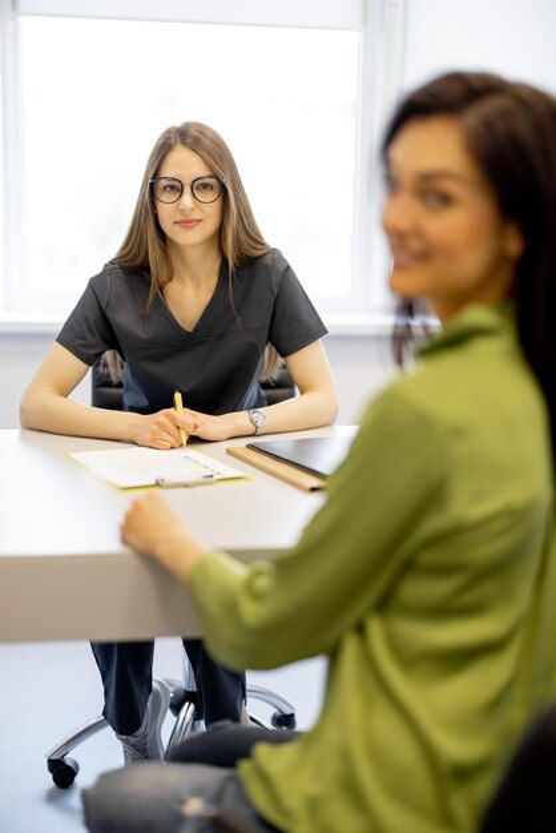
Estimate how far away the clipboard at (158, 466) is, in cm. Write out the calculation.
Edge pixels: (86, 470), (239, 470)
Physical size ≈ 23.0 cm
Size in the image = 239 - 86 = 153 px
Focal length ≈ 970 px
Distance from the camera = focal length × physical size / size in the image = 970 × 23.0 / 153 = 145.8 cm
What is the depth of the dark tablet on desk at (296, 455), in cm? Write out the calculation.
Edge pixels: (247, 447), (356, 429)
Physical size ≈ 17.8 cm
Size in the image = √((356 - 247)² + (447 - 429)²) = 110 px
Distance from the camera = focal length × physical size / size in the image = 970 × 17.8 / 110 = 157.0 cm
